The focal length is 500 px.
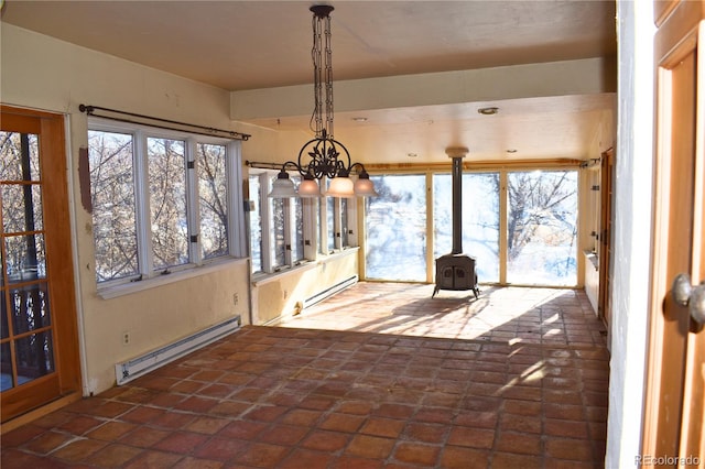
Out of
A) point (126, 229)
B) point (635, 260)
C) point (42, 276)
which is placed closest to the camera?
point (635, 260)

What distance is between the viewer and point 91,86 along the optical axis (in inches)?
143

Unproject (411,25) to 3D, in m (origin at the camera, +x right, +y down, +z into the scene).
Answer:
(0.38, -1.33, 3.21)

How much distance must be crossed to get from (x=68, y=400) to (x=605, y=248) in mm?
5517

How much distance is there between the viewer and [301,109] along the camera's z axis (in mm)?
5020

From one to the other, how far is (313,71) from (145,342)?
269cm

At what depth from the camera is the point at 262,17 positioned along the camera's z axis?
299 cm

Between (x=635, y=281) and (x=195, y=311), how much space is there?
4.43m

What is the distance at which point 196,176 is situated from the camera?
4.85 meters

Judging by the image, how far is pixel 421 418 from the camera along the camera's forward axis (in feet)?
10.0

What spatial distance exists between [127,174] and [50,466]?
2260 mm

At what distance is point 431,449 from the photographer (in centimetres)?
270

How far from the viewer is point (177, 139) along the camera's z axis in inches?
183

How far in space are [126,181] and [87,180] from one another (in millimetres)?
523

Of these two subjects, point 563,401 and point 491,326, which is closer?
point 563,401

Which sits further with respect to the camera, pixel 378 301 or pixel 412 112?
pixel 378 301

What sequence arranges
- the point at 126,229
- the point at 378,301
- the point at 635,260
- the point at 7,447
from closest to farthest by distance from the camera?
the point at 635,260, the point at 7,447, the point at 126,229, the point at 378,301

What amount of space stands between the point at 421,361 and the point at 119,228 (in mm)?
2651

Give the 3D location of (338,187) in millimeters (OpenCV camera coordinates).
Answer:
(-91, -308, 3311)

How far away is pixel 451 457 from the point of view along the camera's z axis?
2.62m

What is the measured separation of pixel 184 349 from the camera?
4.41 metres

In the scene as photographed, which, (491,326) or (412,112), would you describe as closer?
(412,112)

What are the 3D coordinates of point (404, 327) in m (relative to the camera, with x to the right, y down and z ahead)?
(0.68, 1.21, 6.52)
